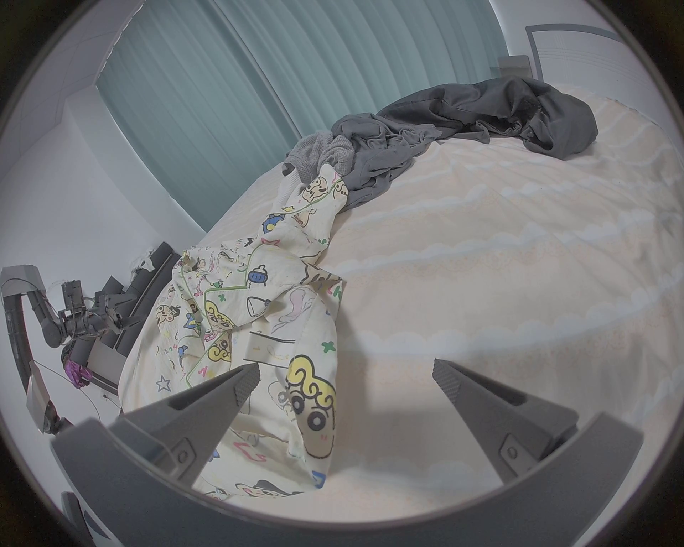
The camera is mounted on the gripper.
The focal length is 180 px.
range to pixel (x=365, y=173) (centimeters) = 23.6
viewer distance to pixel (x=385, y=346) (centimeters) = 11.6
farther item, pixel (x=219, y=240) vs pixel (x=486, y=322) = pixel (x=219, y=240)
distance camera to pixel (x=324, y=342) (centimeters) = 9.8
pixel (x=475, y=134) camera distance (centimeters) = 23.8
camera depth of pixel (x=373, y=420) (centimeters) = 8.8
